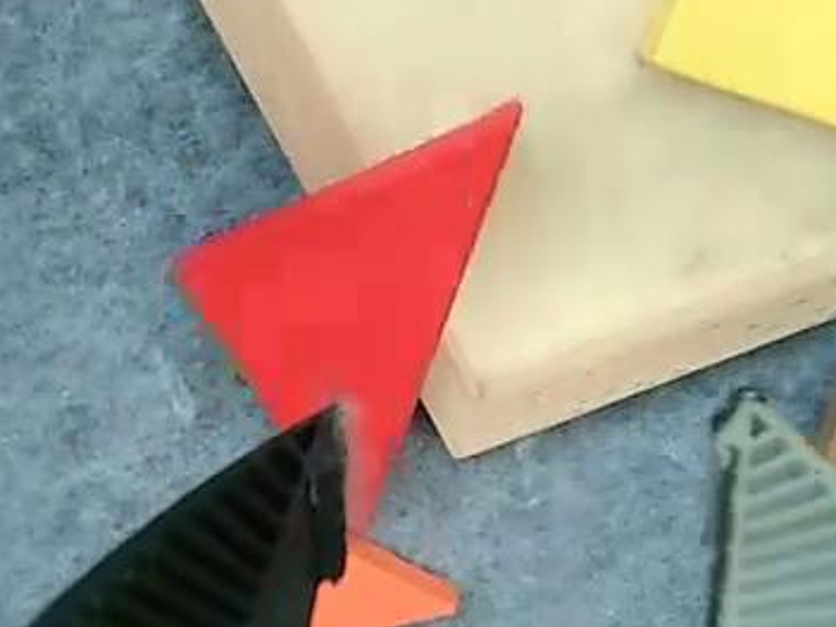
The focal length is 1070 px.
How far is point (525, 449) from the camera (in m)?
0.216
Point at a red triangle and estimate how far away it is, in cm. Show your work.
Position in the image: (329, 294)
Opposite edges: (217, 236), (445, 320)
Span in the image = sqrt((445 - 217)^2 + (320 - 236)^2) = 243 px
True span ≈ 4.2 cm
Depth = focal length * true span / span in the image = 1070 * 4.2 / 243 = 18.5 cm
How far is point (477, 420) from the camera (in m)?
0.208
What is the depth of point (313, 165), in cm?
19.0
